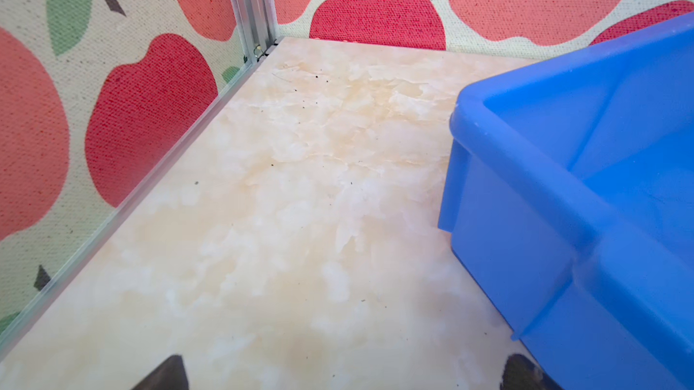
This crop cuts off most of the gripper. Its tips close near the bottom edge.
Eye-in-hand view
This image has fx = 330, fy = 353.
tool tip to the blue plastic bin @ column 564, row 210, in tool frame
Answer in m. Roughly is fine.
Travel 0.07 m to the right, 0.04 m up and 0.02 m forward.

